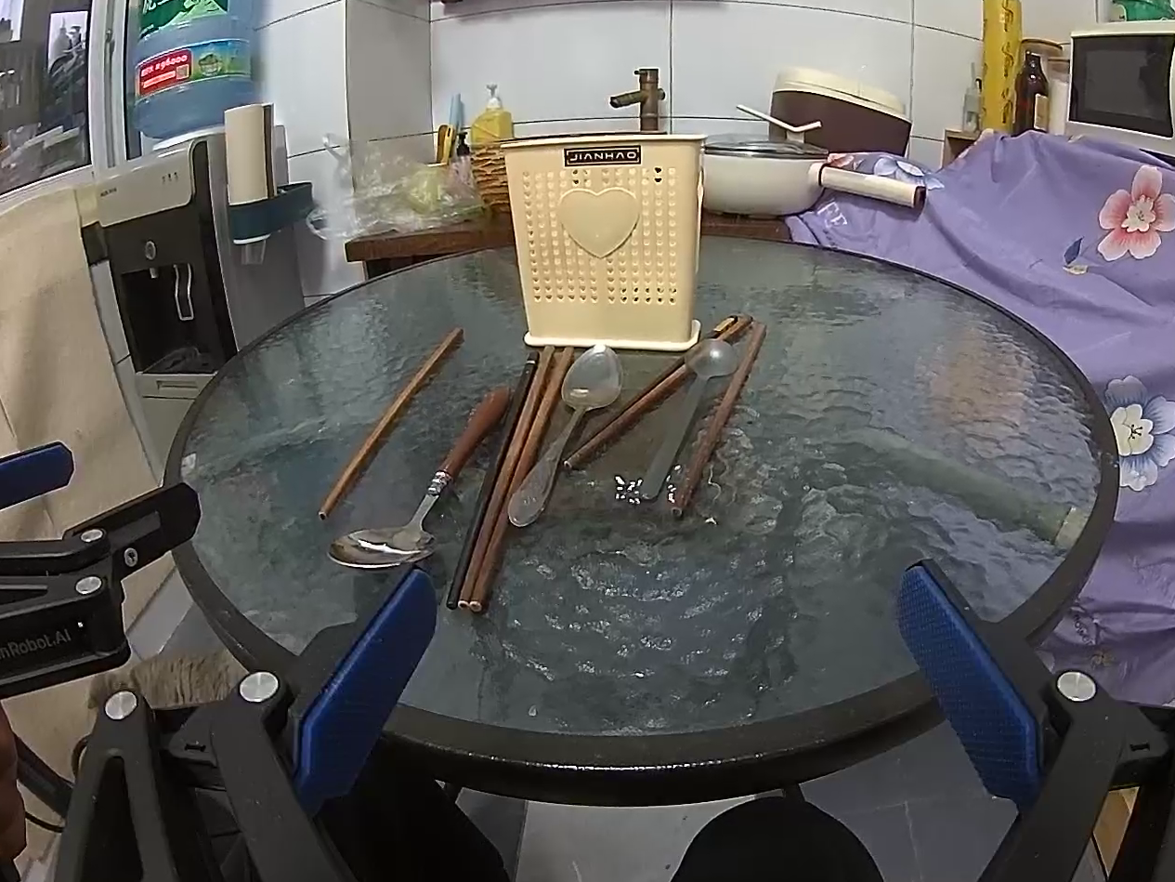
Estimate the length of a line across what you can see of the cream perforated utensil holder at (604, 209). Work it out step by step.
True size: about 13.3 cm
Opposite edges: (515, 242), (698, 242)
Apparent size = 698 - 515 = 183 px
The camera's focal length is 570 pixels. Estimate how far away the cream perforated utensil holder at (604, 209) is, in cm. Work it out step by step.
Distance = focal length * true size / apparent size = 570 * 13.3 / 183 = 41.4 cm
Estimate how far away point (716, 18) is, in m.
1.12
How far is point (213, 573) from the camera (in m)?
0.20
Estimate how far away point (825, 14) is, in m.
1.10
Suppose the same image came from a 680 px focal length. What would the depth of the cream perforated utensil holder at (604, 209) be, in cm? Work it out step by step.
Distance = focal length * true size / apparent size = 680 * 13.3 / 183 = 49.4 cm
